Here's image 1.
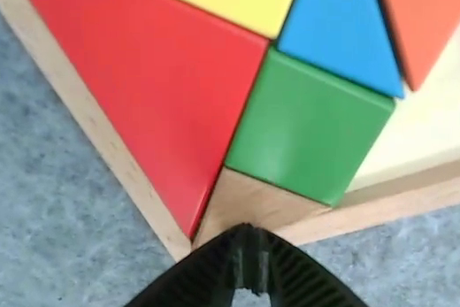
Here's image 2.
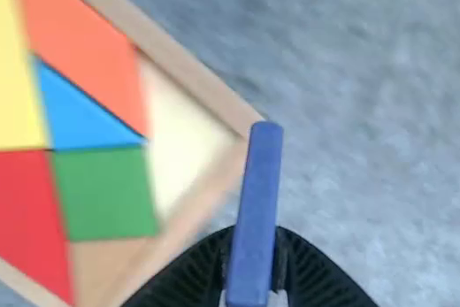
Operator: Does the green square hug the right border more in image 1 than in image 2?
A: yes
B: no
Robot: A
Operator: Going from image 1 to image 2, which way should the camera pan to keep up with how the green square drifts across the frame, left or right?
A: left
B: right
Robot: A
